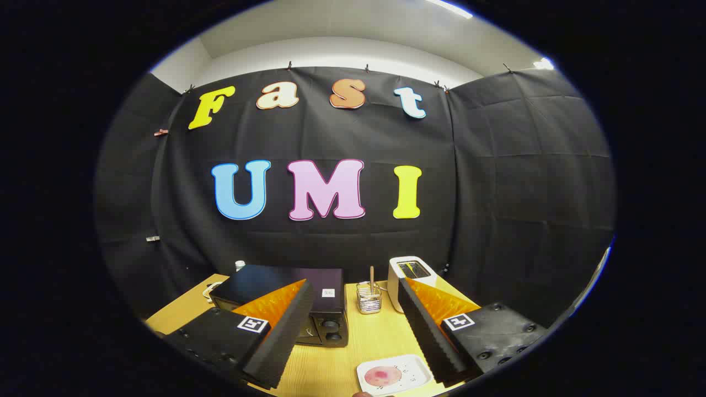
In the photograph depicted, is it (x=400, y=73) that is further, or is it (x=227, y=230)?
(x=400, y=73)

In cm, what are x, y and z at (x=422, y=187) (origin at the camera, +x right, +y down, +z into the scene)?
(35.1, -11.2, 93.2)

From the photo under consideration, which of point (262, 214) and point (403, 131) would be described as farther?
point (403, 131)

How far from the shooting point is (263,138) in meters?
0.745

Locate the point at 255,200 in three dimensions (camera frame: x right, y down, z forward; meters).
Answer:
(-0.478, -0.026, 0.750)

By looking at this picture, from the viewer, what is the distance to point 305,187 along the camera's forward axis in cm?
80.0

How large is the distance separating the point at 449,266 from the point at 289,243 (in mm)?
984

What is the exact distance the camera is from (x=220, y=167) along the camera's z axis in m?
0.699

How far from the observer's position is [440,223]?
3.175 feet

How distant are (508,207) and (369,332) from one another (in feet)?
2.978

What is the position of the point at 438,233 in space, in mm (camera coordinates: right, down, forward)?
(473, 185, 968)

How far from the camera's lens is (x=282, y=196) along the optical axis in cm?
77.9

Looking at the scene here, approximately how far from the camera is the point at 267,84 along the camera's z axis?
720 mm

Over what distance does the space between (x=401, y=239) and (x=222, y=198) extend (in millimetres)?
950

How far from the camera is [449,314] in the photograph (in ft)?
0.248

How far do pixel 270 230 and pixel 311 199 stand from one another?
0.855ft

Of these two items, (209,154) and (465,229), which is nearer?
(209,154)

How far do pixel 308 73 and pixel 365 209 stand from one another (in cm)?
99.0

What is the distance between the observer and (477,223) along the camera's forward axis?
2.844 feet

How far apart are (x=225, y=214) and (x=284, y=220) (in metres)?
0.320

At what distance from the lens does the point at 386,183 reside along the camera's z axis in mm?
886
